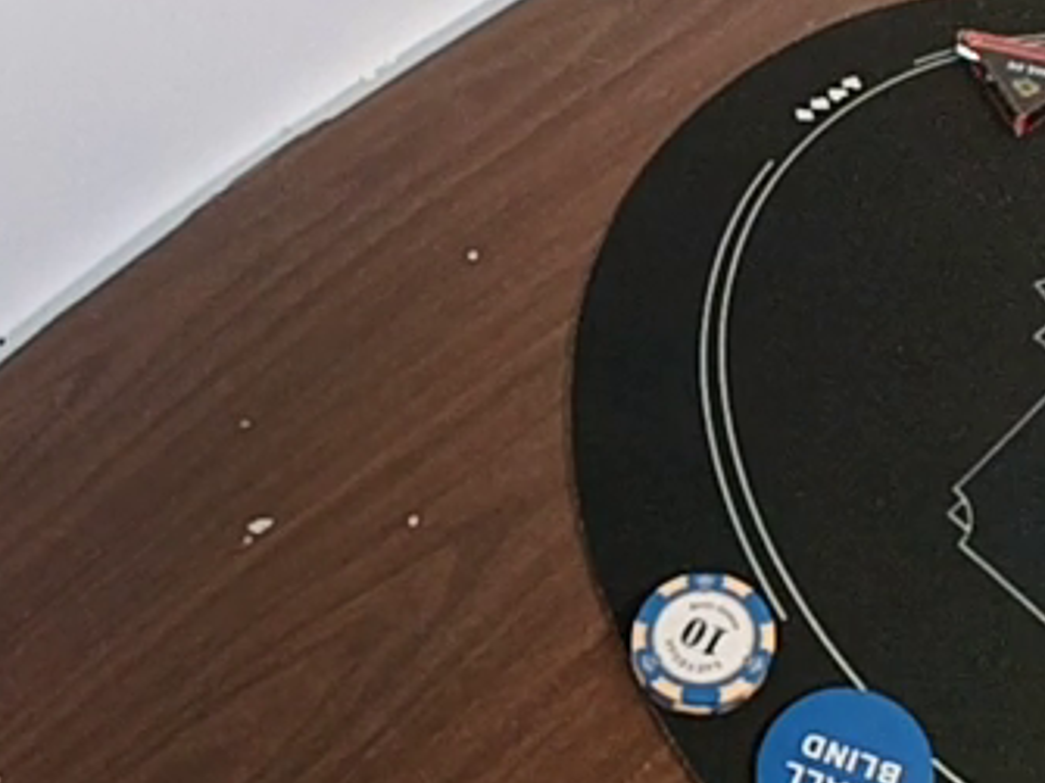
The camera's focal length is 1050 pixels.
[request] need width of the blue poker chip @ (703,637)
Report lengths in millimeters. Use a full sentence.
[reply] The real-world width of the blue poker chip @ (703,637) is close to 40mm.
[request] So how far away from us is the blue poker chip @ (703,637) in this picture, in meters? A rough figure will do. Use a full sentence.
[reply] In camera coordinates, the blue poker chip @ (703,637) has a depth of 0.28m.
